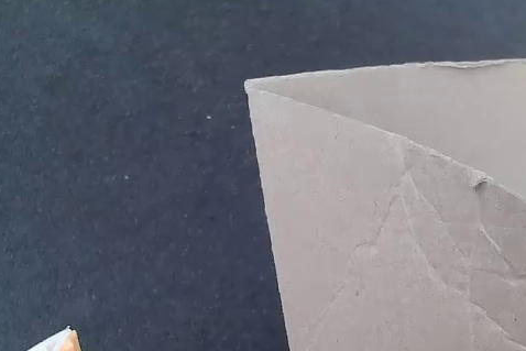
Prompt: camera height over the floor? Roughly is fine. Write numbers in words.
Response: Two hundred seventy-two millimetres.

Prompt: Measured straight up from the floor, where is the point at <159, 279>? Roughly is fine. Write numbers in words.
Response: Zero millimetres.

